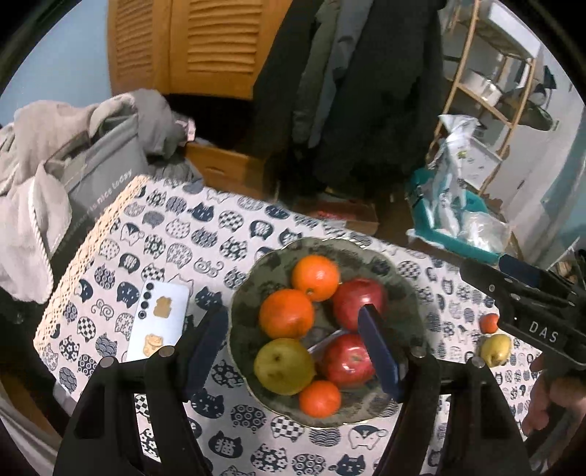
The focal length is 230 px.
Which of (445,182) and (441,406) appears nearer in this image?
(441,406)

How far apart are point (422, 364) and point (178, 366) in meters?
0.089

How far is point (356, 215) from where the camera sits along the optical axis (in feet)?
2.473

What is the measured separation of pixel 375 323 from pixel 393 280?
0.247 metres

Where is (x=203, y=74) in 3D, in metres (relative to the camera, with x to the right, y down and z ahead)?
(-0.264, -0.522, 0.493)

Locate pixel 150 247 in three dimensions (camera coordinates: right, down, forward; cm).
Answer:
(-22.3, 0.1, 30.7)

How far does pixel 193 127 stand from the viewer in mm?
709

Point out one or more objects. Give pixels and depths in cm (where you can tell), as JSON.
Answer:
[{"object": "tiny orange fruit", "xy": [489, 322]}, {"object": "table", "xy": [234, 234], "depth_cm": 34.6}, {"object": "small yellow pear", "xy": [495, 350]}]

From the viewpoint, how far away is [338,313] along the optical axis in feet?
0.831

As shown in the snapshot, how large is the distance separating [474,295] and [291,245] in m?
0.384

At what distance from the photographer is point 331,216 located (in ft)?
2.412

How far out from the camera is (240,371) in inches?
8.07

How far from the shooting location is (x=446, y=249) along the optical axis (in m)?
0.483

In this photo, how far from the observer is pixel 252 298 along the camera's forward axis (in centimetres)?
30.0

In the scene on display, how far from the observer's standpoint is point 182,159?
2.370ft

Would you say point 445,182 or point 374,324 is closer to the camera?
point 374,324

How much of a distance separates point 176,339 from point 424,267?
0.397 m

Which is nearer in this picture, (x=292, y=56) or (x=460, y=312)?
(x=460, y=312)
